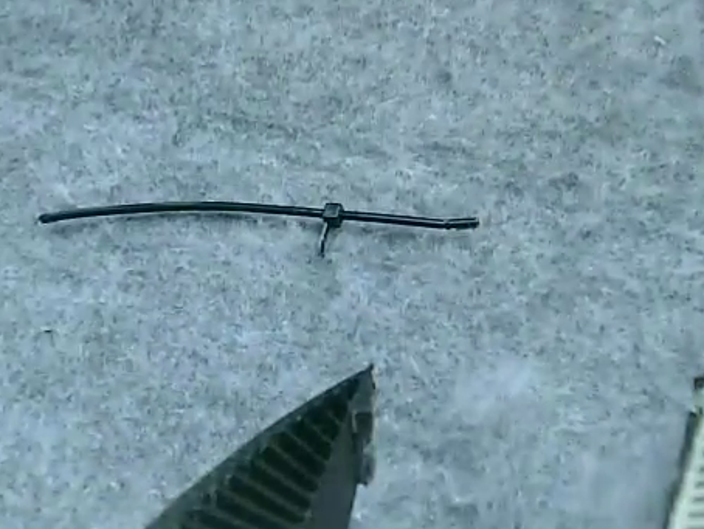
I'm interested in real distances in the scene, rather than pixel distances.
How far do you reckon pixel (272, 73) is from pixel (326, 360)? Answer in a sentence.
It comes to 3.0 inches.

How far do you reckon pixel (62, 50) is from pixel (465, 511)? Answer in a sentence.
It comes to 6.2 inches.

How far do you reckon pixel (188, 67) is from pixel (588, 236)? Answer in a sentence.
It comes to 4.4 inches.

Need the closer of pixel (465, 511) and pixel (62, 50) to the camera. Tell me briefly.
Going with pixel (465, 511).

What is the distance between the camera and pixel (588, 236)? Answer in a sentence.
Its depth is about 6.2 inches.

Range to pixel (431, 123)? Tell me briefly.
Roughly 6.7 inches.

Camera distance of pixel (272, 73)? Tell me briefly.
7.2 inches or so.

